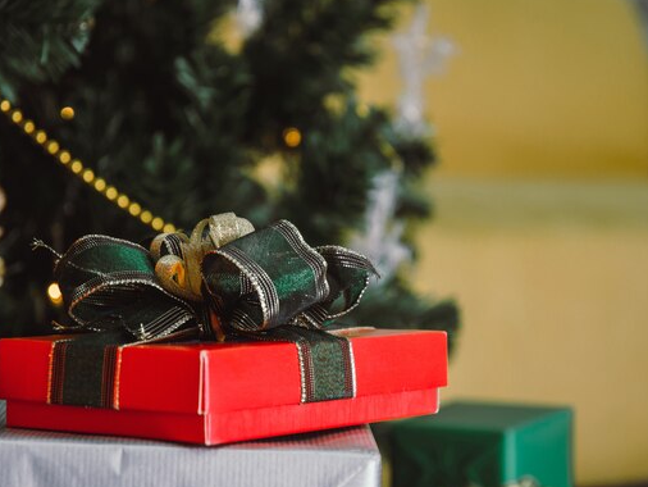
### Please report the distance between the lens and pixel column 206, row 239.
The camera is 40.2 inches from pixel column 206, row 239.

### Please tell me the depth of the green ribbon bow as seen from the camera.
Its depth is about 37.9 inches.

### What depth would a depth sensor at the camera report for the red gift box at column 224, row 387?
About 36.1 inches.

### Where along the depth axis is the red box base, counting from the camera?
I'd estimate 36.4 inches.

### How far off is the gold ribbon loop at column 194, row 253 from whoever took this picture?
Somewhere near 39.7 inches.

### Which one is deeper in the image, pixel column 322, row 192 or pixel column 306, row 383?
Pixel column 322, row 192, it's more distant.

